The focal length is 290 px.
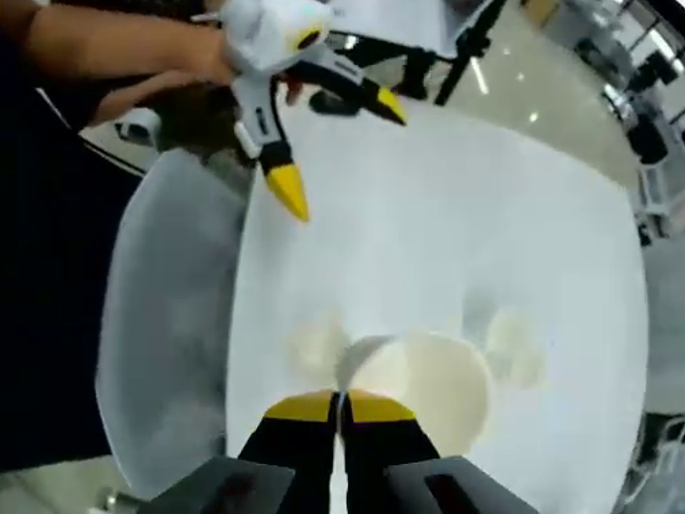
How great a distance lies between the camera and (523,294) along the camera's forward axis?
0.46 m

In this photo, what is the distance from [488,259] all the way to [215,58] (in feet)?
1.62

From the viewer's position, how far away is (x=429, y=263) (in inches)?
17.66

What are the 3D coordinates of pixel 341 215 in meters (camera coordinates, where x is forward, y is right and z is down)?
(0.449, -0.001, -0.065)

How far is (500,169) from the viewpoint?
52.8 centimetres

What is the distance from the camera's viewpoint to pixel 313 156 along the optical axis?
473 millimetres

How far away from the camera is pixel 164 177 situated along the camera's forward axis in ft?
0.93

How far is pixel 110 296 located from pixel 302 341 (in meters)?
0.26

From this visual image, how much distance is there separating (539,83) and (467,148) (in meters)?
2.59

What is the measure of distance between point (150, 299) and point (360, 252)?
1.004ft

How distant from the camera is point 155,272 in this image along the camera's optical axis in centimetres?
29.6

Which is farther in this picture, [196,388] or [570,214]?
[570,214]

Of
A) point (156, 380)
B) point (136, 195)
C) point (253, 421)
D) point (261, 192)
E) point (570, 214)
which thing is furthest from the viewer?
point (570, 214)

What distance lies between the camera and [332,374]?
385 mm

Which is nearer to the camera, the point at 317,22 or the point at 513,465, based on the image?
the point at 317,22

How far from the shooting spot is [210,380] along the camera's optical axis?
0.40m

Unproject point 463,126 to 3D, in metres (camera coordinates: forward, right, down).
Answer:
(0.546, 0.268, -0.289)

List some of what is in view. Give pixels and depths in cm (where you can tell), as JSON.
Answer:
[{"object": "grey chair", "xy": [165, 328], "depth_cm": 31.9}, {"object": "cup", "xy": [429, 388]}, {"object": "table", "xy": [497, 206], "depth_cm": 50.1}]
